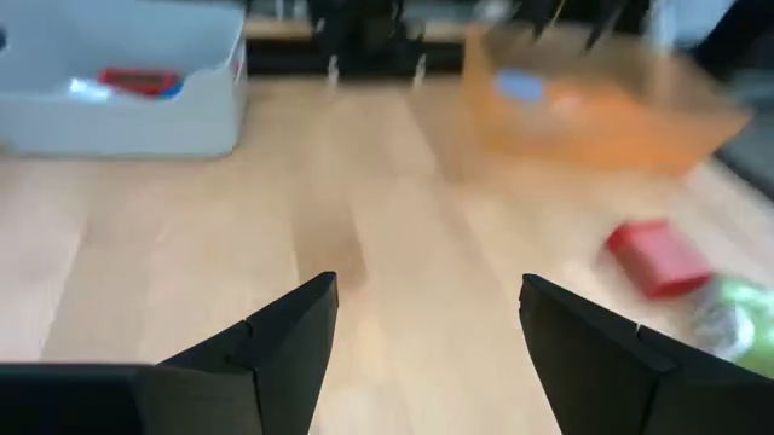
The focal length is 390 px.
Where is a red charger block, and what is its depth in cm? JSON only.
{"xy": [668, 270], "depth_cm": 27.5}
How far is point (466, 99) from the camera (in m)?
0.467
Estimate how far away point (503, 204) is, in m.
0.343
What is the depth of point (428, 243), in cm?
30.2
